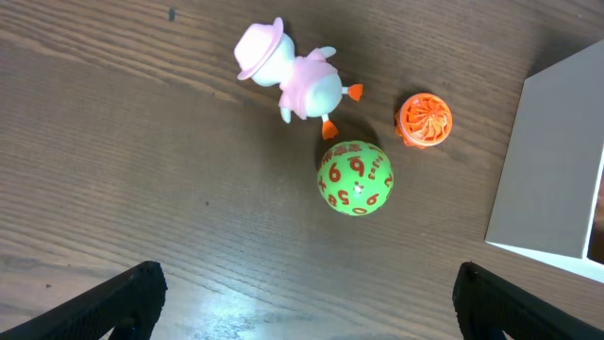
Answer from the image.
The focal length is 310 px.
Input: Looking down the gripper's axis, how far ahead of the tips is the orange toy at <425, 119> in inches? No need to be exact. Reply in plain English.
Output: It's 8 inches.
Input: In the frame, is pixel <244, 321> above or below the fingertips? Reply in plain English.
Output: Pixel <244, 321> appears below the fingertips in the frame.
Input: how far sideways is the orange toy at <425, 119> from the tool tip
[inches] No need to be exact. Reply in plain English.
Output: 5 inches right.
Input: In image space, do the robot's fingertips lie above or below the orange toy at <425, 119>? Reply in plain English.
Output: The robot's fingertips appear below the orange toy at <425, 119> in the picture.
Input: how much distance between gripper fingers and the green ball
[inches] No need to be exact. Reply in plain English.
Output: Something like 6 inches.
